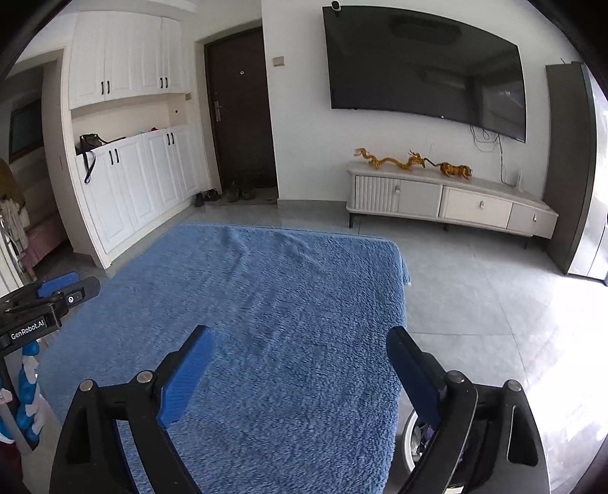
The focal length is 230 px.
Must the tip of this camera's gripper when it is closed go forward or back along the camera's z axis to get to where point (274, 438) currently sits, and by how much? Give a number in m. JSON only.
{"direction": "forward", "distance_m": 0.052}

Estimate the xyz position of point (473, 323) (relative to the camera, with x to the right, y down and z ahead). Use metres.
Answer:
(0.746, 0.256, 0.785)

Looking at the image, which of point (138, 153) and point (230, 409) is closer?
point (230, 409)

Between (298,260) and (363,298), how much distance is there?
146 millimetres

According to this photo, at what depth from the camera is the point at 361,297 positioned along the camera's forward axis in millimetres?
341

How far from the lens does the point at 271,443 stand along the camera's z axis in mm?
176

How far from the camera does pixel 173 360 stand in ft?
0.251

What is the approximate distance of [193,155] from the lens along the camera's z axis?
220.4 cm

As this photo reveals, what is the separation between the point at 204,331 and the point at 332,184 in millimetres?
1743

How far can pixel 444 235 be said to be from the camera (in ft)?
4.622

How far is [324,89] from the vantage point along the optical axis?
1296mm

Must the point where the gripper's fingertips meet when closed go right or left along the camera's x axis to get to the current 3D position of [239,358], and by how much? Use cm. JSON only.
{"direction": "left", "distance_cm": 7.6}

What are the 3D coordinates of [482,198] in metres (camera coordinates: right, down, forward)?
(1.204, -0.434, 1.157)

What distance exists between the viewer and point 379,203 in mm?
1410

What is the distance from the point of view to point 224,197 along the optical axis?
2.430 metres

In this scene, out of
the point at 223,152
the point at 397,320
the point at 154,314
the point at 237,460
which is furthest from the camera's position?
the point at 223,152

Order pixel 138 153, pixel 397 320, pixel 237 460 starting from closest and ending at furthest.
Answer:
1. pixel 237 460
2. pixel 397 320
3. pixel 138 153

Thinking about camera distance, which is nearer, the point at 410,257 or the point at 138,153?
the point at 410,257

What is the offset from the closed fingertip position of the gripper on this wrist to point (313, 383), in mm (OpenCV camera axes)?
(13, 95, 103)

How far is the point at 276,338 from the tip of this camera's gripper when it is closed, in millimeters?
172

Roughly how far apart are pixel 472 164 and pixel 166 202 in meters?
2.717

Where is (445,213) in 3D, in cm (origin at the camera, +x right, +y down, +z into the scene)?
(95.7, -33.5, 131.0)

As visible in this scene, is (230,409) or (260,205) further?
(260,205)

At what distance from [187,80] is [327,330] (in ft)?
9.259

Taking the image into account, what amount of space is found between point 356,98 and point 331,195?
0.775 metres

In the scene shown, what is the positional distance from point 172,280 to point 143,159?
74.61 inches

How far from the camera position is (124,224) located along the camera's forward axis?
60.40 inches
